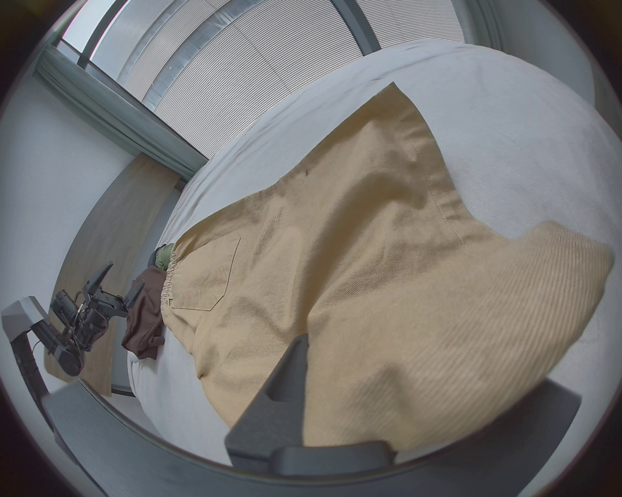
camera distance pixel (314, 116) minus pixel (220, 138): -26 inches
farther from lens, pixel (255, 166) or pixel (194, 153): pixel (194, 153)
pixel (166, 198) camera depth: 37 inches
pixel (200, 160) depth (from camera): 41 inches
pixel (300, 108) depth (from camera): 17 inches
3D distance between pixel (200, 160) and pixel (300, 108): 40 inches
